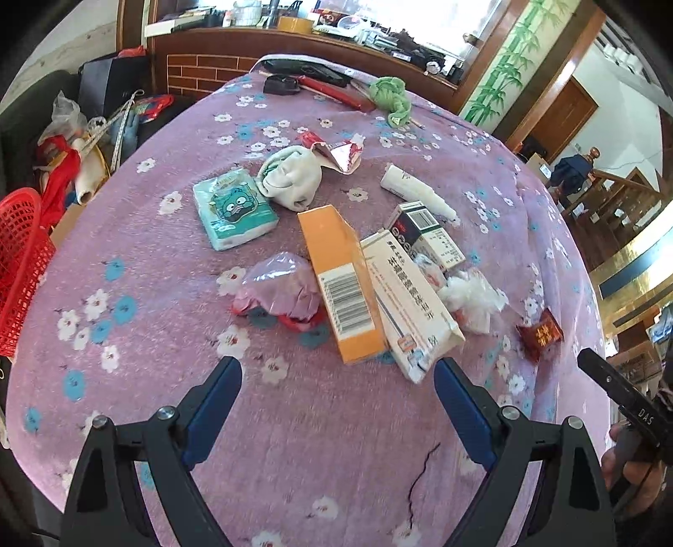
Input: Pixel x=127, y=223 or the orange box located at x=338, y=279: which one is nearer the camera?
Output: The orange box located at x=338, y=279.
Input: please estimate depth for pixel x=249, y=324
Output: 17.3 centimeters.
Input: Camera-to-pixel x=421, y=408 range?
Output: 17.4 centimeters.
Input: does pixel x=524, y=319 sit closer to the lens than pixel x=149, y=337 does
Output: No.
